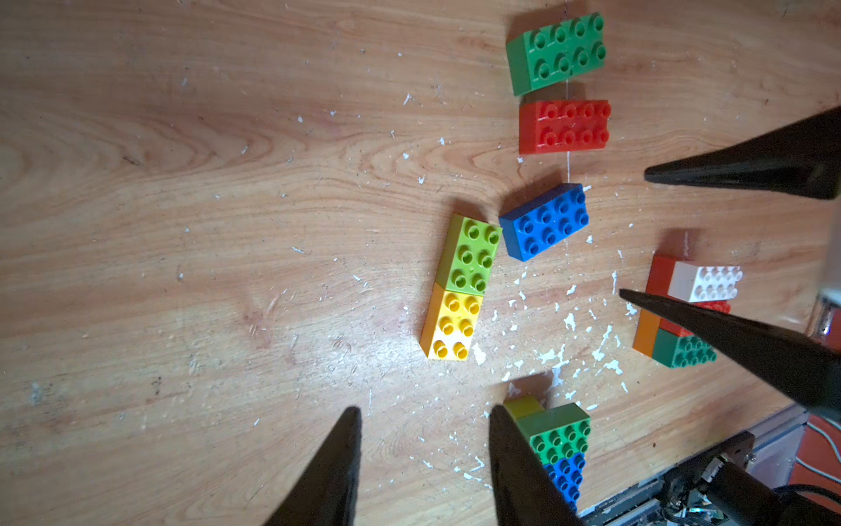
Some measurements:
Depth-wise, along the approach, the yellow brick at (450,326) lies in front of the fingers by 0.100 m.
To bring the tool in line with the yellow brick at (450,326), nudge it right.
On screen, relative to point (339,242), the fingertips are lower.
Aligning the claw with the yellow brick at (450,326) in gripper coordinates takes 0.018 m to the right and 0.046 m down.
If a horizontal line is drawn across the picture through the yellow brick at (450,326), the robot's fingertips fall below it.
